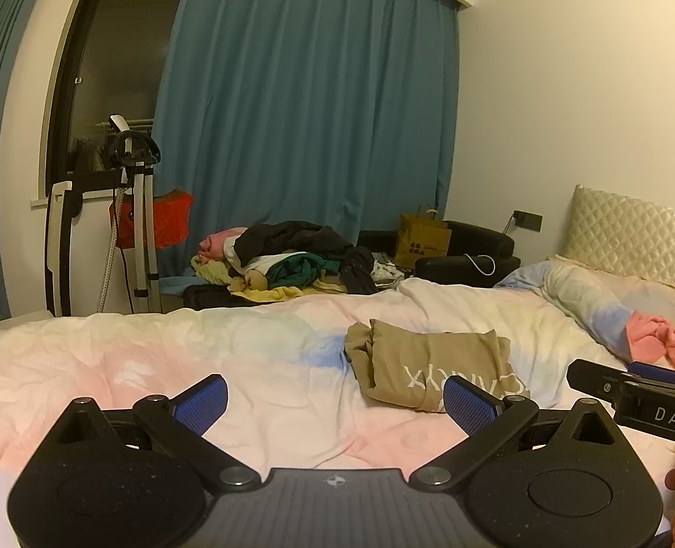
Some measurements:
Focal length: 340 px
<question>Distance of the spot at column 373, row 477 from the lens?</question>
<answer>0.058 m</answer>
<question>From where the camera stands, is the spot at column 534, row 329 or the bed @ column 154, row 358 closer?</question>
<answer>the bed @ column 154, row 358</answer>
<question>So how far is the bed @ column 154, row 358 from the spot at column 582, row 354?</question>
<answer>0.994 m</answer>
<question>So how far is the spot at column 235, row 260 from the spot at column 534, row 329?</question>
<answer>1.182 m</answer>
<question>Farther one, the spot at column 235, row 260 or the spot at column 174, row 367?</question>
<answer>the spot at column 235, row 260</answer>
<question>What's the camera's distance to the spot at column 80, row 381?</question>
<answer>0.399 m</answer>
<question>Which would the camera see as farther away: the spot at column 582, row 354 or the spot at column 177, row 353?</question>
<answer>the spot at column 582, row 354</answer>
